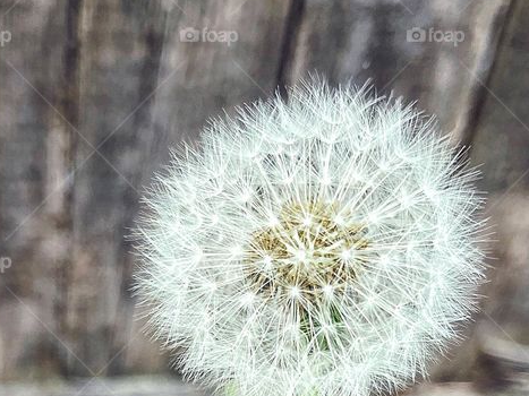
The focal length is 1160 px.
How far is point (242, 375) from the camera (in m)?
0.151
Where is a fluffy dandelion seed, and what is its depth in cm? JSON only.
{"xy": [313, 249], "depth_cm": 14.7}
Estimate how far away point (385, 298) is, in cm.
14.8
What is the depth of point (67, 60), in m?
0.196
